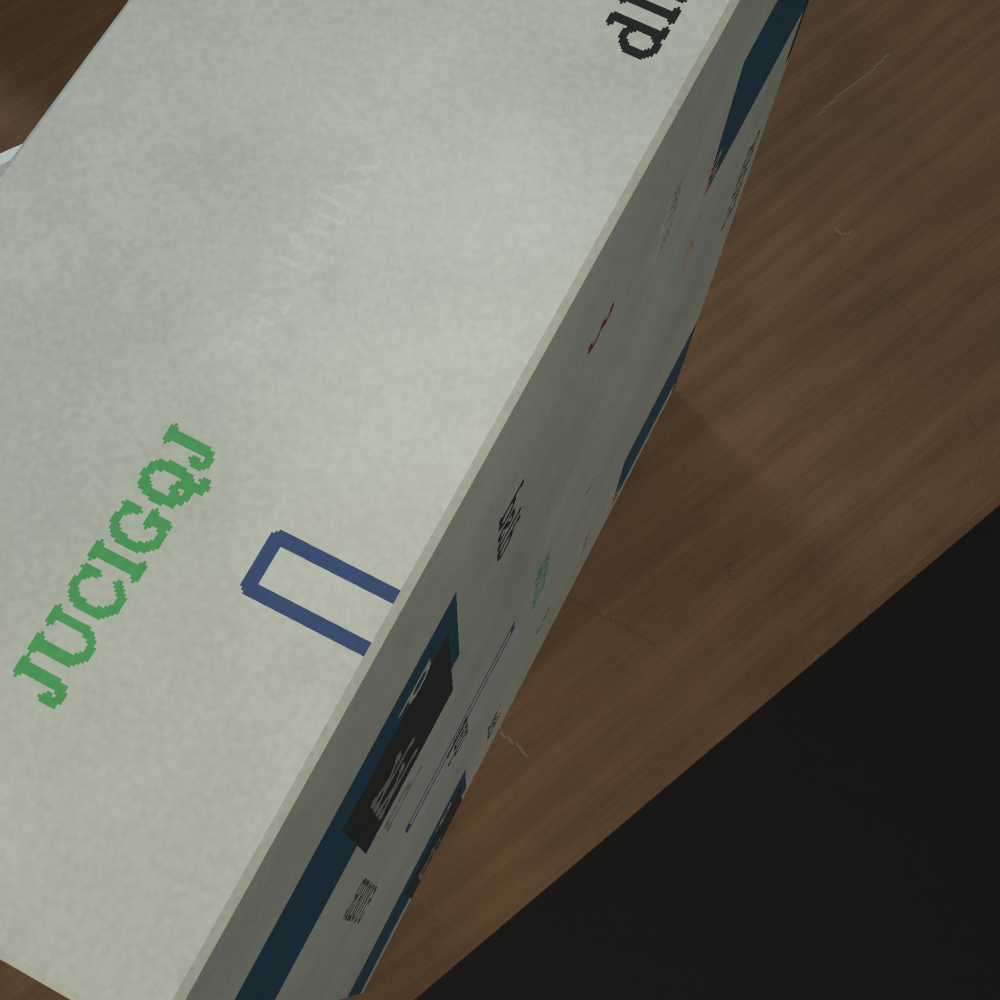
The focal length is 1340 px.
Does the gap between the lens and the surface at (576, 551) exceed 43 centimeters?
No.

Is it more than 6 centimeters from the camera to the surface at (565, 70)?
Yes.

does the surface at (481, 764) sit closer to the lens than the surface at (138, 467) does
No.

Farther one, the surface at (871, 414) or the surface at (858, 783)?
The surface at (858, 783).

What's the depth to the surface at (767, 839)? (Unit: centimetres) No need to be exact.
Roughly 119 centimeters.

